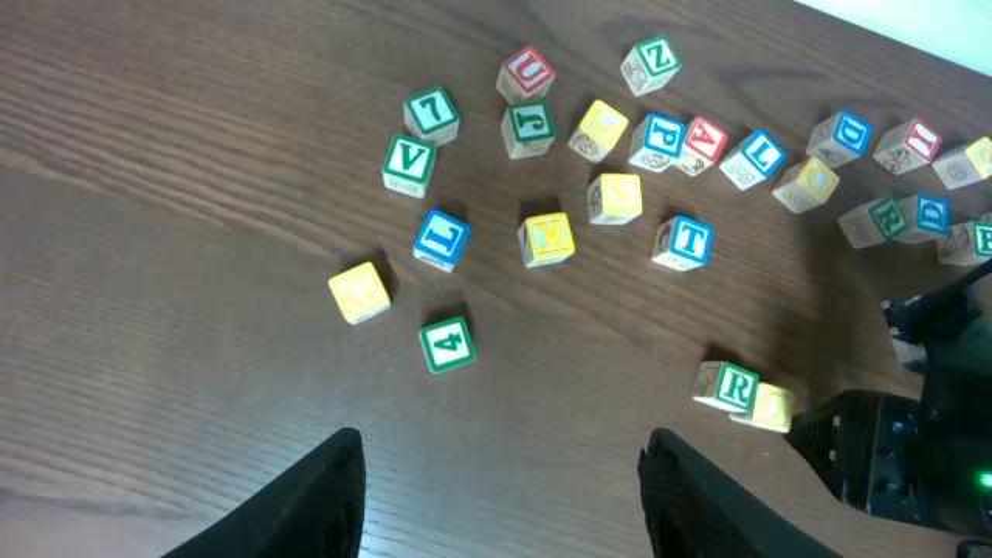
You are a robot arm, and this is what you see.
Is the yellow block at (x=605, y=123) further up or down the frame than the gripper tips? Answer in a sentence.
The yellow block at (x=605, y=123) is further up in the frame.
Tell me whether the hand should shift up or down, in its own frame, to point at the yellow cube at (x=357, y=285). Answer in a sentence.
In the gripper's frame, the vertical direction toward the yellow cube at (x=357, y=285) is down.
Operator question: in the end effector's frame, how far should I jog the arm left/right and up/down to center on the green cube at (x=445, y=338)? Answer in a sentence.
Aligning the claw with the green cube at (x=445, y=338) in the gripper's frame takes 3 cm left and 11 cm down.
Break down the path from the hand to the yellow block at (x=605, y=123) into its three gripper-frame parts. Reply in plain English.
8 cm right, 1 cm up and 32 cm forward, relative to the hand.
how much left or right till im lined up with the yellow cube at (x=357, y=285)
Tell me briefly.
From here, 9 cm left.
